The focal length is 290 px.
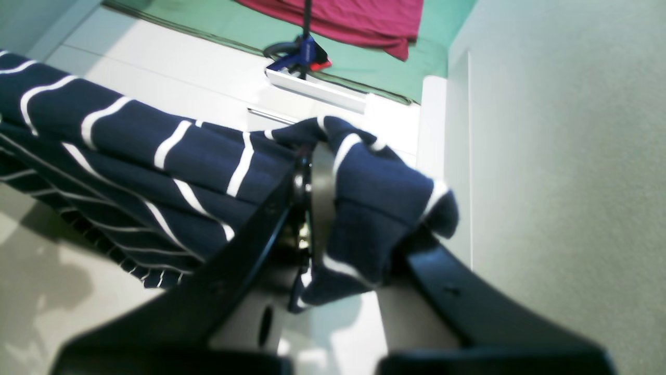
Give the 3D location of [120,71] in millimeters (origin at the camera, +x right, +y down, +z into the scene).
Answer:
(-455, -248, 603)

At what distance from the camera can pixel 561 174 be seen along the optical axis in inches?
12.80

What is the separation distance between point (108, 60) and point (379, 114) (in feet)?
1.986

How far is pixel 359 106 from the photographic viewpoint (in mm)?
646

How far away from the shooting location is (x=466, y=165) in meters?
0.529

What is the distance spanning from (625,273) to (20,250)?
2.483 ft

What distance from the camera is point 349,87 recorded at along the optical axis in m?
0.683

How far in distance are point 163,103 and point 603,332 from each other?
2.425ft

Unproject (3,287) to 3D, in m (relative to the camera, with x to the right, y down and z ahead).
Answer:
(-0.487, 0.147, 0.409)

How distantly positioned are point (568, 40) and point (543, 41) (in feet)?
0.173

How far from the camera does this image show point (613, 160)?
27.0 cm

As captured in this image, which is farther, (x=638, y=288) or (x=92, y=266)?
(x=92, y=266)

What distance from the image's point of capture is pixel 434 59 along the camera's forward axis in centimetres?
76.9

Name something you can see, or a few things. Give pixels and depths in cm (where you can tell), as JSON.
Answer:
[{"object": "blue clamp", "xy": [304, 52], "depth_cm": 61.8}, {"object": "t-shirt", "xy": [171, 157]}]

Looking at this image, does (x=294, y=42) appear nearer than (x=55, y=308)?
No

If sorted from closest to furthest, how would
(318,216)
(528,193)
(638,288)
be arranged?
(318,216) → (638,288) → (528,193)

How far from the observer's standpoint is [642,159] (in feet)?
0.802

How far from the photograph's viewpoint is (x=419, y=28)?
0.809 meters
